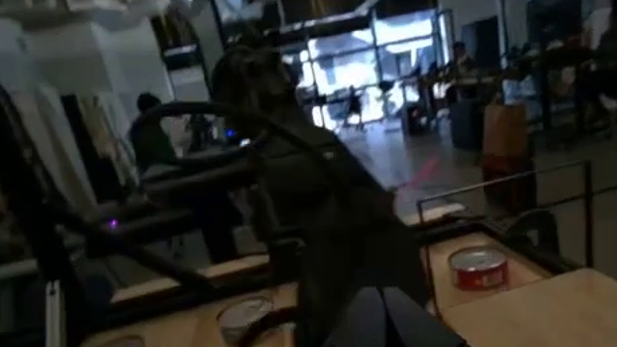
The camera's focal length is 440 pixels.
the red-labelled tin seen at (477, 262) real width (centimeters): 7.8
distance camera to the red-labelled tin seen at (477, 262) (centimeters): 63.6
